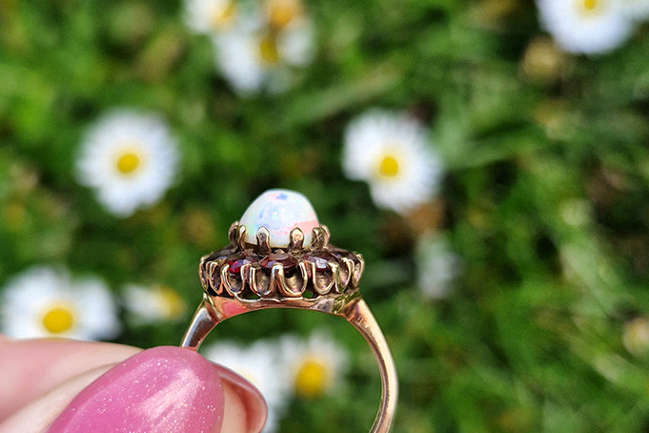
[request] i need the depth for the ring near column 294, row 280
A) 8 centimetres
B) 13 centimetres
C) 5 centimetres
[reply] B)
